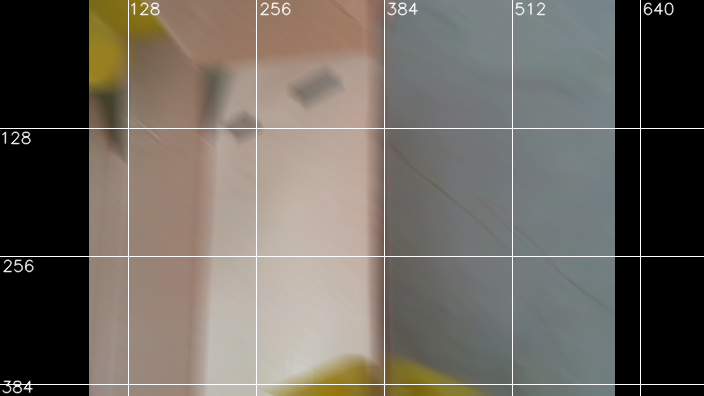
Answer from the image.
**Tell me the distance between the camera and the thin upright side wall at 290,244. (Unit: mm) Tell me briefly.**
152 mm, roughly.

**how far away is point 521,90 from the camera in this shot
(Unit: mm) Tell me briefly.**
The camera is 204 mm from point 521,90.

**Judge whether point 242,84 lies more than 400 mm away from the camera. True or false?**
False

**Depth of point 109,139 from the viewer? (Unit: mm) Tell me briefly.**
About 210 mm from the camera.

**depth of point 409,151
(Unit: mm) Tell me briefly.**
Looks like 207 mm.

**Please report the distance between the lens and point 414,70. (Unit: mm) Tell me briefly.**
216 mm, roughly.

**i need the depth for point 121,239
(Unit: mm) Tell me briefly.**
200 mm.

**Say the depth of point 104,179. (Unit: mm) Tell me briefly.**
Maybe 206 mm.

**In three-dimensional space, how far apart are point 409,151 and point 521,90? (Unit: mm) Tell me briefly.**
About 50 mm, straight-line.

